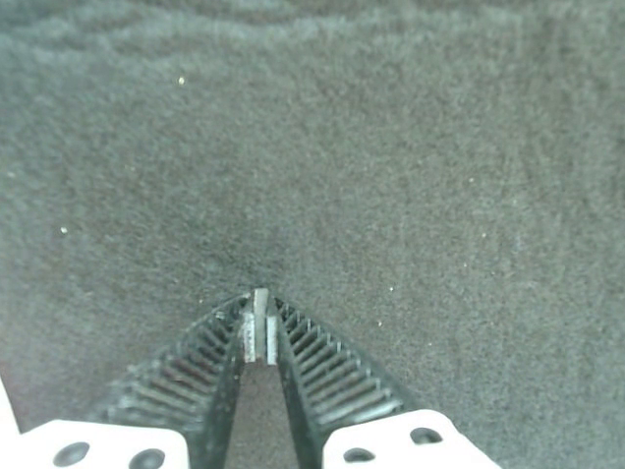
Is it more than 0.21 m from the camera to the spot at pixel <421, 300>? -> no
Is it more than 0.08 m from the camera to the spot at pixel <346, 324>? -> yes
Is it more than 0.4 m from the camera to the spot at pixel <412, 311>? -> no
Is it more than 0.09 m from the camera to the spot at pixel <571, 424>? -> yes
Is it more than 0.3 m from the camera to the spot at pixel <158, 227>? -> no
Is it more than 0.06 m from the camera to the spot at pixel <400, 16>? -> yes
